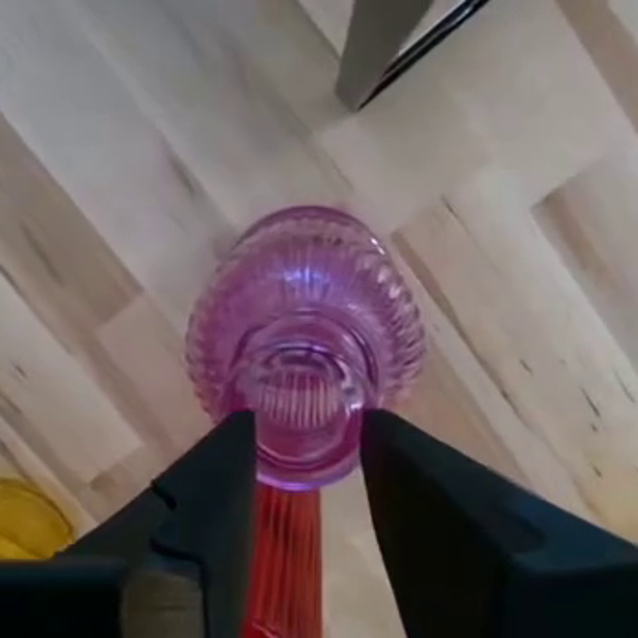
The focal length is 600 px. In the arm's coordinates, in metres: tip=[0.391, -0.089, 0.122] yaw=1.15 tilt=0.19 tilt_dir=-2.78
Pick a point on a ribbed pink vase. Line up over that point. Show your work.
Ribbed pink vase: pixel (306, 346)
Going straight down, the gripper lands at: (326, 408)
Error right in the picture: about -0.005 m
Error up in the picture: about 0.011 m
Picture right, in the arm's axes = (cos(yaw), sin(yaw)) = (cos(1.15), sin(1.15)) = (0.408, 0.913)
Picture up, in the arm's axes = (-sin(yaw), cos(yaw)) = (-0.913, 0.408)
Move = error right * picture right + error up * picture up = -0.005 * (0.408, 0.913) + 0.011 * (-0.913, 0.408) = (-0.012, 0.000) m
Goal = tip + move = (0.391, -0.089) + (-0.012, 0.000) = (0.379, -0.089) m
Length of the move = sqrt((-0.012)^2 + 0.000^2) = 0.012 m
Lined up to begin with (within 0.02 m)? 0.012 < 0.02, so yes
